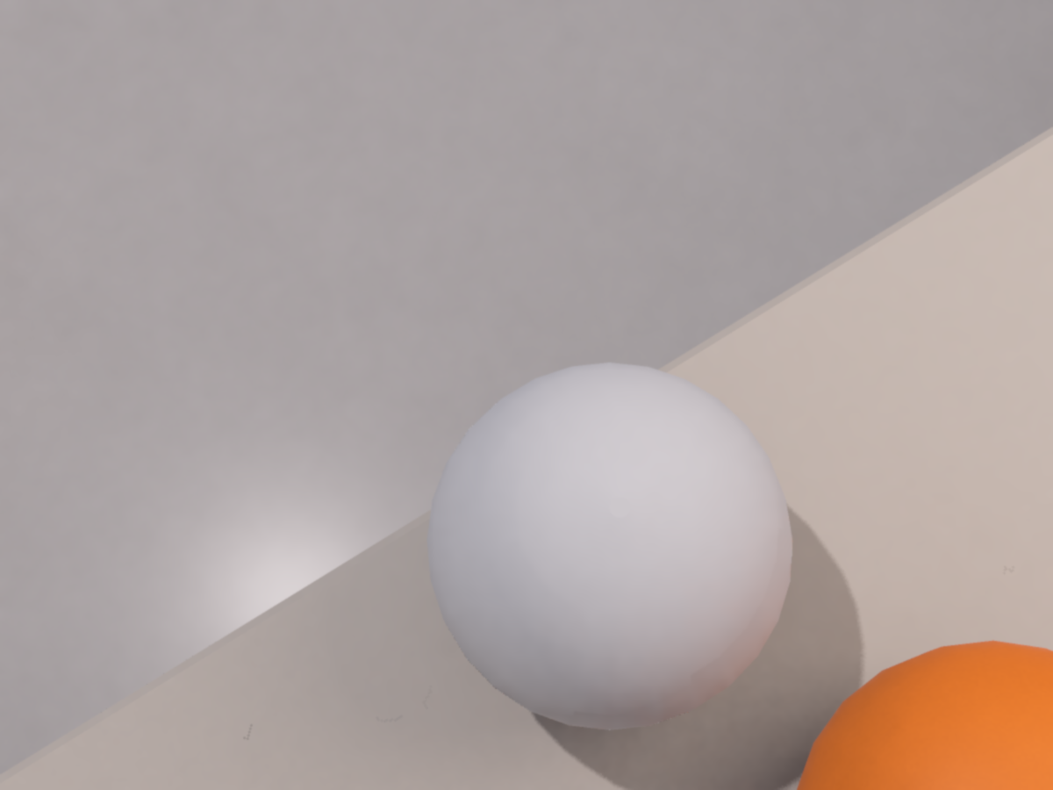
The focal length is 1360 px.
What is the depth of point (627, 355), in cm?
109.2
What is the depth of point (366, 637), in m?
0.280
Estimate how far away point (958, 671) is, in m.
0.228
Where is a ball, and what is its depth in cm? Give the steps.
Position in the image: (610, 546)
Edge pixels: (517, 390), (704, 702)
Apparent size = √((704 - 517)² + (702 - 390)²) = 364 px
True size ≈ 6.3 cm
Depth = focal length × true size / apparent size = 1360 × 6.3 / 364 = 23.5 cm
